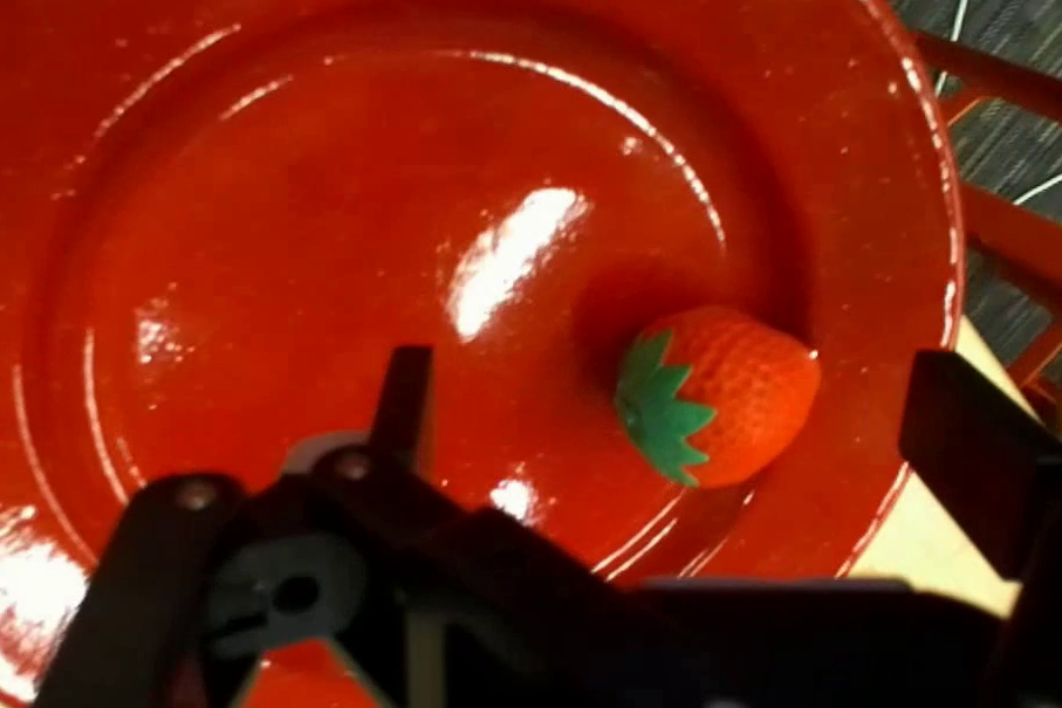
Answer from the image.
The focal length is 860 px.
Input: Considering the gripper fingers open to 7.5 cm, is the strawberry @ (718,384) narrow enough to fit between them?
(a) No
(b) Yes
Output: (b)
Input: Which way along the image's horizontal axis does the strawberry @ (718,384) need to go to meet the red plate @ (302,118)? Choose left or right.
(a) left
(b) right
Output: (a)
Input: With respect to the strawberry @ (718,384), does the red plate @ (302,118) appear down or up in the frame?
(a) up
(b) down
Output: (a)
